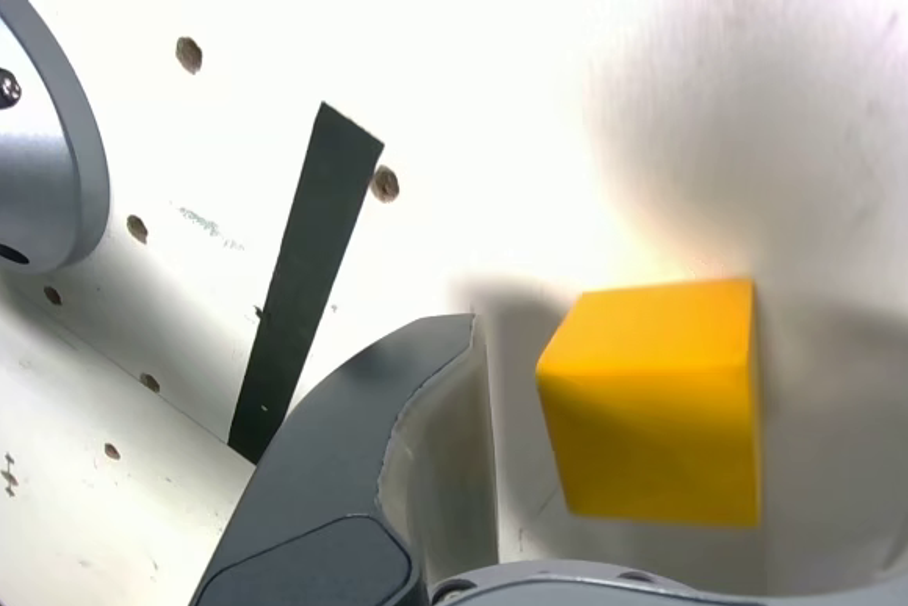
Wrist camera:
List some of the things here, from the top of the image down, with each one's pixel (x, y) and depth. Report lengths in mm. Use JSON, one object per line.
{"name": "black tape strip", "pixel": [342, 158], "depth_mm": 161}
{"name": "yellow cube", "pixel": [648, 395], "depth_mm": 115}

